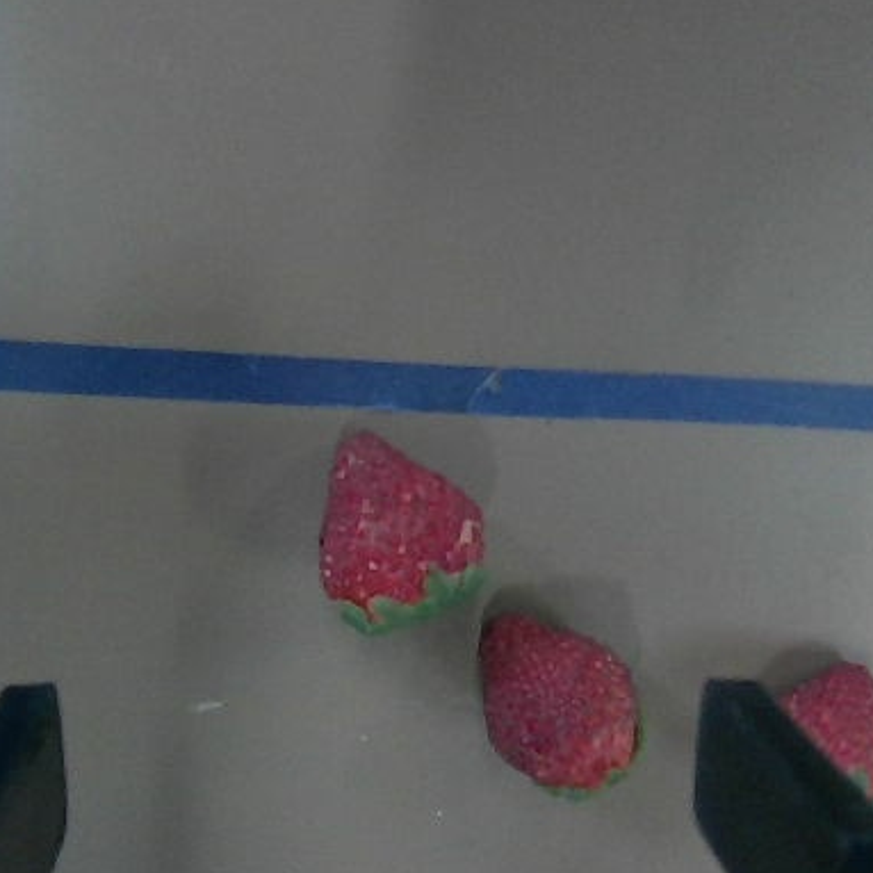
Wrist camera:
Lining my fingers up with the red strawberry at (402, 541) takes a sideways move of 0.6 cm right.
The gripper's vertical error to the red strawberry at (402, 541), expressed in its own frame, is 1.8 cm up.
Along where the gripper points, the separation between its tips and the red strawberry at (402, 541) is 3.3 cm.
